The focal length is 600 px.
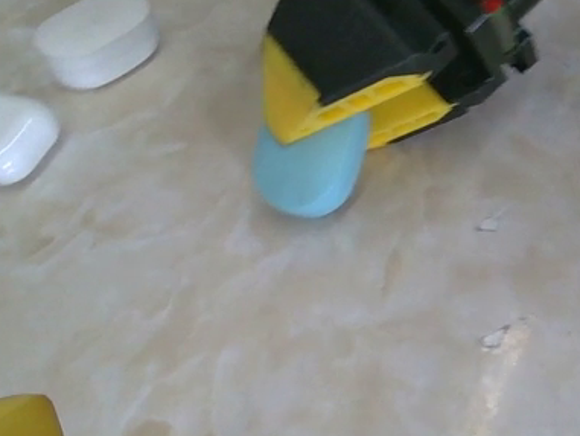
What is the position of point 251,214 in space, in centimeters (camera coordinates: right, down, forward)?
(-1.5, -0.2, 25.7)

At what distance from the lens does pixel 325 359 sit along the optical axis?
216 mm

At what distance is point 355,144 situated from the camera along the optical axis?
23.0 centimetres

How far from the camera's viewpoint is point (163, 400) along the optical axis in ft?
0.70

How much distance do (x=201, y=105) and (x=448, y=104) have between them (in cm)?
12.3

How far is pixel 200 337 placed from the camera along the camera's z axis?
0.23 meters

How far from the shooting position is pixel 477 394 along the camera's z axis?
0.20 m

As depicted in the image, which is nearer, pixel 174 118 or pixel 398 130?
pixel 398 130

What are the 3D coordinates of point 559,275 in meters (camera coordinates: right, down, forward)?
(0.106, 0.022, 0.225)

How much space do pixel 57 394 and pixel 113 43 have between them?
0.546ft

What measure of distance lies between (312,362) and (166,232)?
0.08m

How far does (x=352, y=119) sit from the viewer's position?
227 mm

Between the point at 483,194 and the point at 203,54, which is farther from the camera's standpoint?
the point at 203,54

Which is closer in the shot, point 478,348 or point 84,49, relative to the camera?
point 478,348

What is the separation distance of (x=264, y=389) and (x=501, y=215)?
0.12 meters

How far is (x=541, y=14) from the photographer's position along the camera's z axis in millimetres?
321

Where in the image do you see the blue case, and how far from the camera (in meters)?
[311,171], 0.230 meters

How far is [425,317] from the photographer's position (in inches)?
8.70
